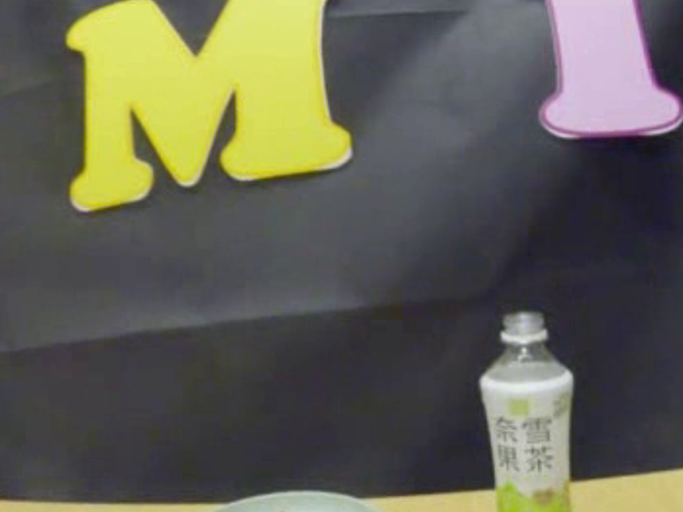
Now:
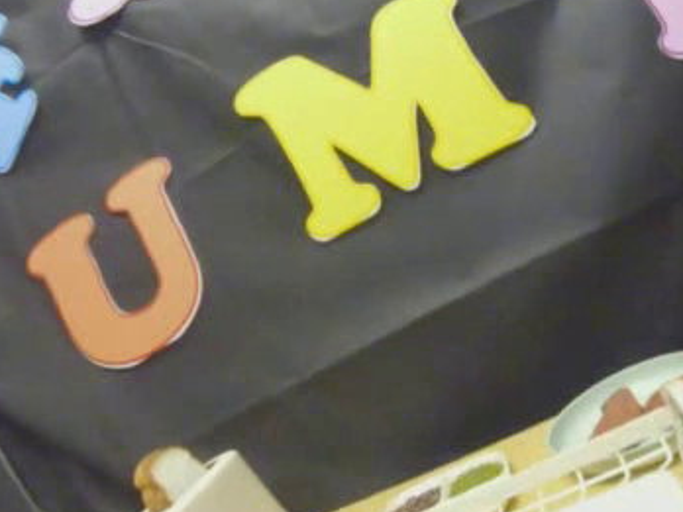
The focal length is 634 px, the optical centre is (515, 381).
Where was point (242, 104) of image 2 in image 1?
[74, 34]
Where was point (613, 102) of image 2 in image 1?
[449, 162]
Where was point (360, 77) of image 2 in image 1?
[193, 41]
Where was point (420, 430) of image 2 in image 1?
[104, 452]
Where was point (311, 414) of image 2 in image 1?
[10, 390]
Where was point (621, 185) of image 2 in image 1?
[401, 261]
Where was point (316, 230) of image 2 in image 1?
[79, 195]
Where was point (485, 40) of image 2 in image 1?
[344, 41]
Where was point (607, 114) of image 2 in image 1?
[435, 174]
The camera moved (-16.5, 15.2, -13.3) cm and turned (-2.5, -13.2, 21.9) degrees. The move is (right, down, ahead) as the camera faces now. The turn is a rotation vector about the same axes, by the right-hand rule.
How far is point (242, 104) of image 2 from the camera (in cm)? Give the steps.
In image 1: (74, 34)
Lens distortion: too large to triangulate
Depth by eye ≈ 76.0 cm
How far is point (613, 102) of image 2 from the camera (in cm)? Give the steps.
In image 1: (449, 162)
Lens distortion: too large to triangulate
Depth by eye ≈ 76.8 cm
